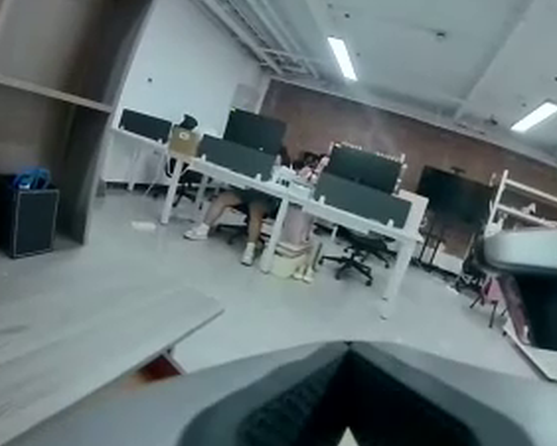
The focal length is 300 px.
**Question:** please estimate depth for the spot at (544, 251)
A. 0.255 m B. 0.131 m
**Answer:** B

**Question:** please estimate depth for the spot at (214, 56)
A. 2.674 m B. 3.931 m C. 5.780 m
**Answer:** B

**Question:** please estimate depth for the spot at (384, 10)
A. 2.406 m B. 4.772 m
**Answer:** A

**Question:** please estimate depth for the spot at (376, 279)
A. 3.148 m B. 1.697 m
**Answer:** A

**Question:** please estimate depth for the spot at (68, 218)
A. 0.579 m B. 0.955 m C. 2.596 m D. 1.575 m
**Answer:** A

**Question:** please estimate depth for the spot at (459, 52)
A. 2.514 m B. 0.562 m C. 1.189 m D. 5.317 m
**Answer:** A

